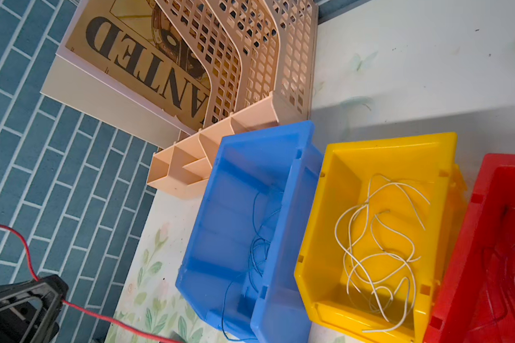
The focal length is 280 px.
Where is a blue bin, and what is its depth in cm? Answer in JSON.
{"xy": [234, 283], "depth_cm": 42.3}
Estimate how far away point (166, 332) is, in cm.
52.6
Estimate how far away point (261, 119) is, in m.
0.425
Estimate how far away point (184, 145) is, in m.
0.539
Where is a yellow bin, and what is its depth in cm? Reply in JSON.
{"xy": [416, 159], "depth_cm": 27.0}
